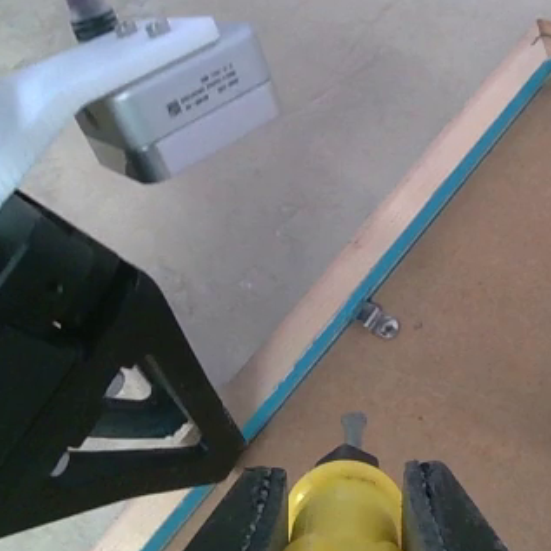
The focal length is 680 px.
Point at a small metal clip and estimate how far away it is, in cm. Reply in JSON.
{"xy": [372, 318], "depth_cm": 22.4}
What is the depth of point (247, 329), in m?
0.251
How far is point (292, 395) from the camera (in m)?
0.221
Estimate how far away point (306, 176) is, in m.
0.279
